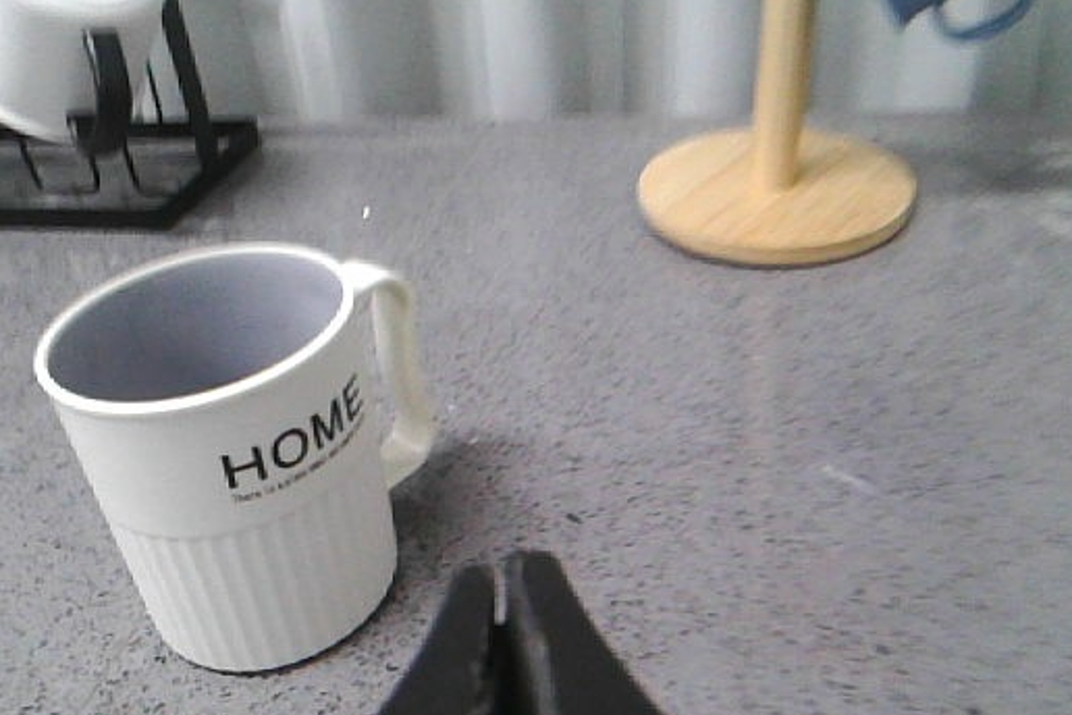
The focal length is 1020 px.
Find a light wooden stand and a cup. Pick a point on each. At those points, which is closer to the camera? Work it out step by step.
Light wooden stand: at (773, 192), depth: about 48.7 cm
Cup: at (271, 499), depth: about 26.0 cm
Compare the depths: 26.0 < 48.7
Answer: cup
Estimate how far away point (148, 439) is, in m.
0.241
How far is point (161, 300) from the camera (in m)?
0.297
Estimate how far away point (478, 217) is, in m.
0.530
